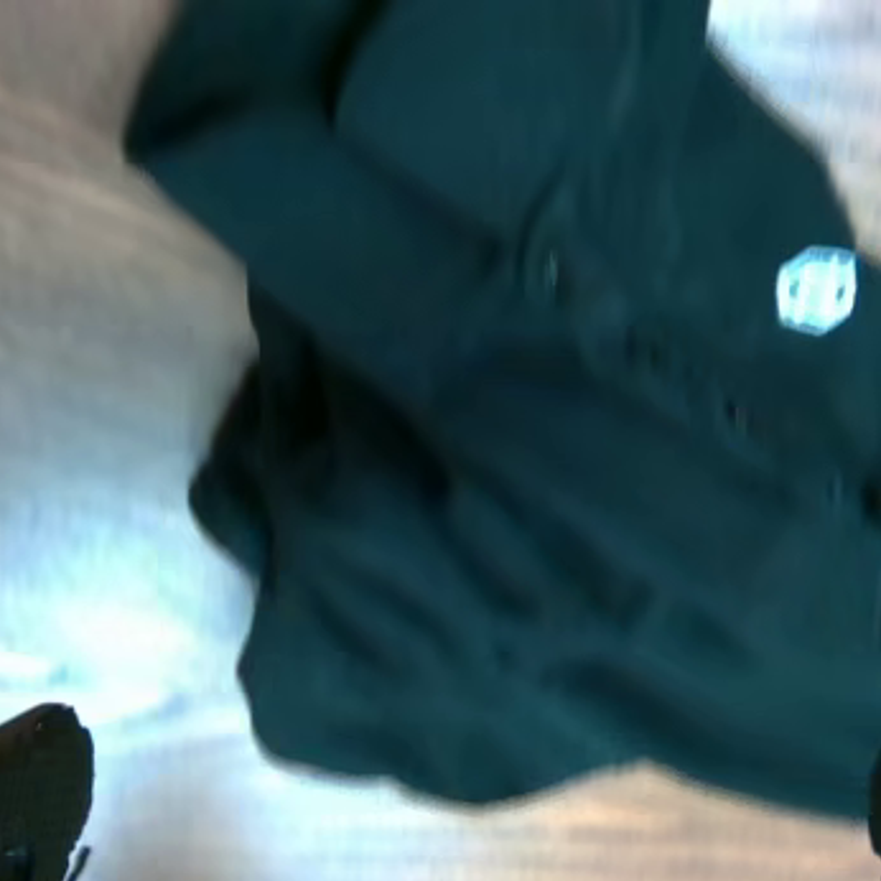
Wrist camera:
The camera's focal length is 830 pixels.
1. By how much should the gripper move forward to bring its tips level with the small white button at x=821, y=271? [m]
Looks like 0.185 meters.
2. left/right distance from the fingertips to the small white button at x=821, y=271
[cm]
Probably 10.4 centimeters right.
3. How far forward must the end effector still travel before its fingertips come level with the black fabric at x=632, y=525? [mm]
About 148 millimeters along the axis.
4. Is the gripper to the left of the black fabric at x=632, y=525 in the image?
yes
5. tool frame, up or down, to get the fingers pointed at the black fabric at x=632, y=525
Shift down.
